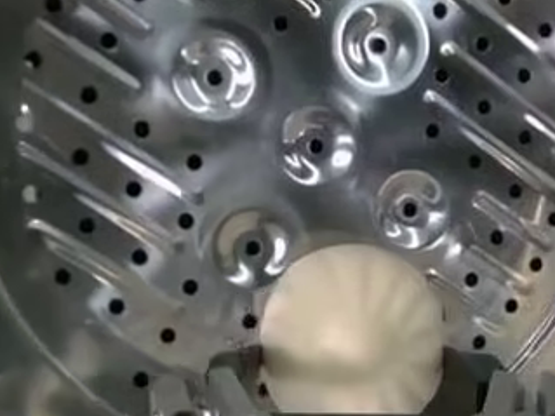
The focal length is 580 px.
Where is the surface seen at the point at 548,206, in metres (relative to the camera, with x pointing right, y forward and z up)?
(0.129, 0.263, 0.001)

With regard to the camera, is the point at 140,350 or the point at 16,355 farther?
the point at 140,350

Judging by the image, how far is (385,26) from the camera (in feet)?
0.819

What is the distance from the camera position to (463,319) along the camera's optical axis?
26.1 cm

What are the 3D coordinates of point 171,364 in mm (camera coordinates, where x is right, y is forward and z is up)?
(-45, 248, -67)

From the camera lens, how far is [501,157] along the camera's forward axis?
25.9 centimetres

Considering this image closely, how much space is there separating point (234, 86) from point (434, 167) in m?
0.095

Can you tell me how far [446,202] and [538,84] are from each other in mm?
71

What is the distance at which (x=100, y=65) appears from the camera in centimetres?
23.8

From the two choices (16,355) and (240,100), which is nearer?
(16,355)

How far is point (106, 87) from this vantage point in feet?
0.783

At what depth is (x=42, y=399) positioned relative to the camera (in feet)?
0.691

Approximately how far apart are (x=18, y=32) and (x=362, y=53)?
0.450 feet

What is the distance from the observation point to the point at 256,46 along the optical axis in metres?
0.243

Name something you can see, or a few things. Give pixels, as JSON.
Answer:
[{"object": "baozi", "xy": [347, 335]}]

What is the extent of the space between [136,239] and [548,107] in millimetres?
195

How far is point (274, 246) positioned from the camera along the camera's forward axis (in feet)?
0.816
